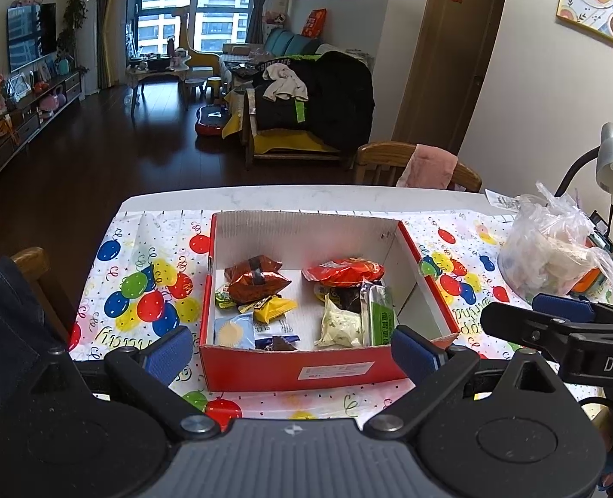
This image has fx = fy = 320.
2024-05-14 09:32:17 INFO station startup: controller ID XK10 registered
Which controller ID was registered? The controller ID registered was XK10.
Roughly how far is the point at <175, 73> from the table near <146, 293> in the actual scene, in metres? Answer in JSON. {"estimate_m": 3.14}
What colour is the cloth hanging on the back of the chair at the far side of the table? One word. Pink
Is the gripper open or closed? It is open.
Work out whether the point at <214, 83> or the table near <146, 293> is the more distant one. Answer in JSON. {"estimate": "point at <214, 83>"}
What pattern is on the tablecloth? Colourful balloons
